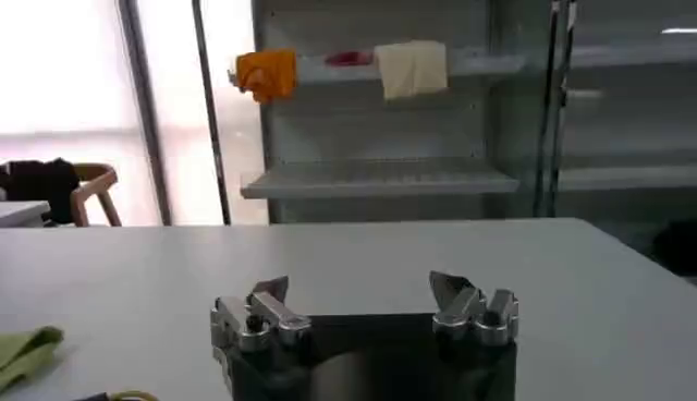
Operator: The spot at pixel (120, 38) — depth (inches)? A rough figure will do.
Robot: 68 in
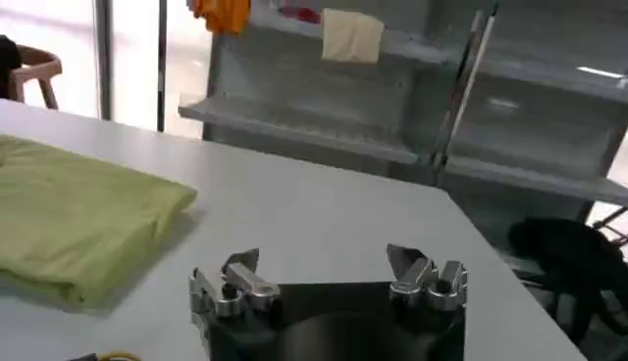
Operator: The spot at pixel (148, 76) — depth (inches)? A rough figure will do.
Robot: 69 in
